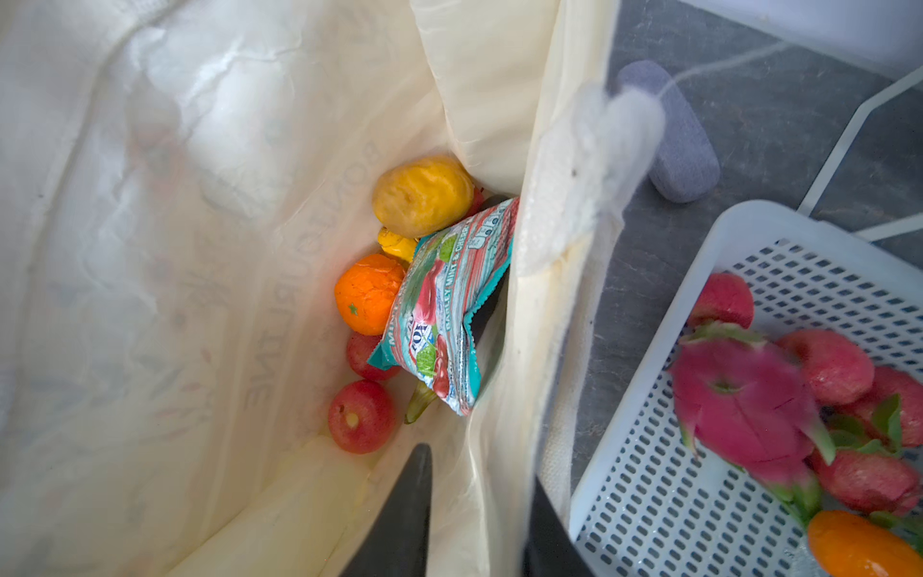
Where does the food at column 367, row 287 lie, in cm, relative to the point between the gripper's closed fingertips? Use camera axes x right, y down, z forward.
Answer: (-8.2, -4.3, 17.7)
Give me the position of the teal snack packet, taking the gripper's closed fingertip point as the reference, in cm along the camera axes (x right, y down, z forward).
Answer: (-0.1, -6.2, 9.9)
